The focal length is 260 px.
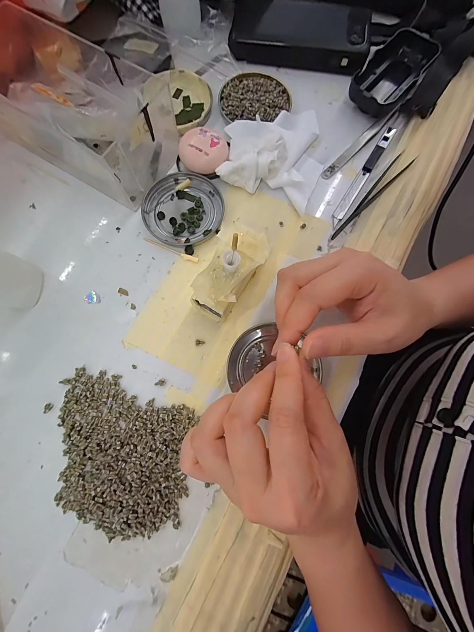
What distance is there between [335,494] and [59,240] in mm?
307

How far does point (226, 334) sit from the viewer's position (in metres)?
0.24

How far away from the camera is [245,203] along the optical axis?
0.27m

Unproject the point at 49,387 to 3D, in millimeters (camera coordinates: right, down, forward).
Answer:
(-163, 61, 224)

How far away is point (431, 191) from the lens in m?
0.26

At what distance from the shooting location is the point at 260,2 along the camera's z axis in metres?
0.30

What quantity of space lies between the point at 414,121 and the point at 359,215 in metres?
0.13

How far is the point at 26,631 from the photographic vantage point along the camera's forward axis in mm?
191

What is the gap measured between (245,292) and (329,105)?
0.25 meters

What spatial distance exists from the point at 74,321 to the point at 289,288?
196 mm

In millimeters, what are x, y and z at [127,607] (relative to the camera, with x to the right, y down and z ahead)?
(-82, 215, 195)

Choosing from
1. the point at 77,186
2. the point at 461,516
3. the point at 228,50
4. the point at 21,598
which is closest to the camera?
the point at 461,516

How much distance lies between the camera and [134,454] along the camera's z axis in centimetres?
21.0

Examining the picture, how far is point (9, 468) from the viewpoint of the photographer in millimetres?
212

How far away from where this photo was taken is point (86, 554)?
0.20m

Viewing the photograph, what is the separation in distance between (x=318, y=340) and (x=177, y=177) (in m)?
0.22

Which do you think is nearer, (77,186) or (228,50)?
(77,186)

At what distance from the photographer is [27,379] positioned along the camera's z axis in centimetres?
22.6

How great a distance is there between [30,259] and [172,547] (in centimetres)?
28.1

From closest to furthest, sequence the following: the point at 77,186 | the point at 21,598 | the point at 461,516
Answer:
the point at 461,516 < the point at 21,598 < the point at 77,186

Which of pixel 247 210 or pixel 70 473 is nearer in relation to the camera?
pixel 70 473

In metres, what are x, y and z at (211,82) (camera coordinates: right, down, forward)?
(-0.029, -0.275, 0.298)
